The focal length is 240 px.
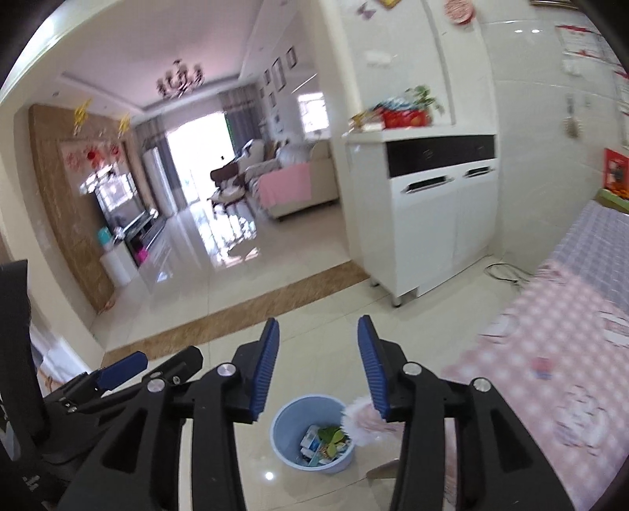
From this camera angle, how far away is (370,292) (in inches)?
54.58

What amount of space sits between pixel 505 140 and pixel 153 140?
608.6 cm

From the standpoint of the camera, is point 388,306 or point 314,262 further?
point 314,262

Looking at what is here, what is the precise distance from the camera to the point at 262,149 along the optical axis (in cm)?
473.6

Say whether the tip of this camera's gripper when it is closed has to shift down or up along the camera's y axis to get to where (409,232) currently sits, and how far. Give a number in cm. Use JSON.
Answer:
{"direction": "up", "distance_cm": 17.3}

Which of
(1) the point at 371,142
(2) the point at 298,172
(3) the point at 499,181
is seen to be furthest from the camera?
(2) the point at 298,172

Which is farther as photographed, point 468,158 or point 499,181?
point 499,181

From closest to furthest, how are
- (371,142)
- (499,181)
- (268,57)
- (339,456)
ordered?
(339,456), (371,142), (499,181), (268,57)

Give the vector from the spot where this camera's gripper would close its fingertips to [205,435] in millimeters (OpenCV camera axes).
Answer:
(-32, 11, -81)

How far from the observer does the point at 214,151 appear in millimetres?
4791

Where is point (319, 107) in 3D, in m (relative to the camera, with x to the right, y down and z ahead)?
(0.039, -1.843, 2.454)

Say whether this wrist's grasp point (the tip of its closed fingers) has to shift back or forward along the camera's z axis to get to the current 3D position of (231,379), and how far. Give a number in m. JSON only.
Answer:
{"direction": "back", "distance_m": 0.058}

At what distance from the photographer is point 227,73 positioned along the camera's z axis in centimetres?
344.4

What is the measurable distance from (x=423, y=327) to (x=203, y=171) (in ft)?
18.058

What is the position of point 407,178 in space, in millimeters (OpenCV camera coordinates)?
(368, -342, 886)

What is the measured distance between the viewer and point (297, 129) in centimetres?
330.7

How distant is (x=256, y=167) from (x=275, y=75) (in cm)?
167.6

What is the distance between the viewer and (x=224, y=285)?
5.800ft

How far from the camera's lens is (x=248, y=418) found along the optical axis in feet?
0.211

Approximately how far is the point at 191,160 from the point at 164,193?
0.981 meters

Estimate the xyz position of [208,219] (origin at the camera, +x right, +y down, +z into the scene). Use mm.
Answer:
(-1681, -681, 3487)

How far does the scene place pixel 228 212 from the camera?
2.892 meters

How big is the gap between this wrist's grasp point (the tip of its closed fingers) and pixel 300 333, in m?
1.130

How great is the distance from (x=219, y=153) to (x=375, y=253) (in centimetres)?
507.6

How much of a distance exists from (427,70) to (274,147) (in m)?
3.868

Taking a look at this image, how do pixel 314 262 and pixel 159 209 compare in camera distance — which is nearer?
pixel 314 262

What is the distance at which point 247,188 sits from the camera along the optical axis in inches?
147.55
